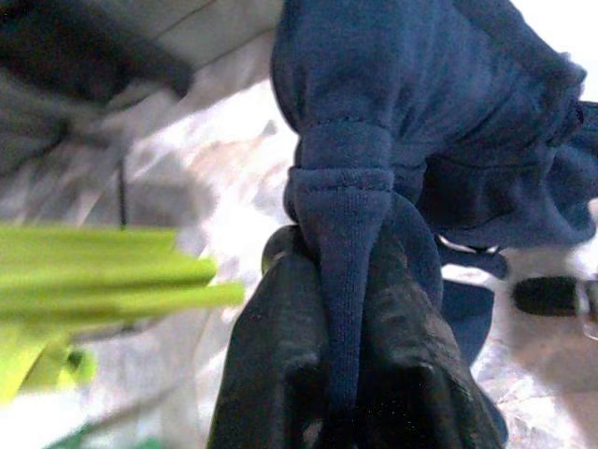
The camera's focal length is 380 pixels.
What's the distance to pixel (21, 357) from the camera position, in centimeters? 32.7 centimeters
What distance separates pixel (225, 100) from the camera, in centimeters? 102.1 centimeters
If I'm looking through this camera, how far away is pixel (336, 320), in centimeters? 6.3 centimeters
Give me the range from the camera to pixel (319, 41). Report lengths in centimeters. 7.6 centimeters
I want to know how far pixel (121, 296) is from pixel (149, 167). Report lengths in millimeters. 615 millimeters
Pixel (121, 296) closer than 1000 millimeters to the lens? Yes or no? yes
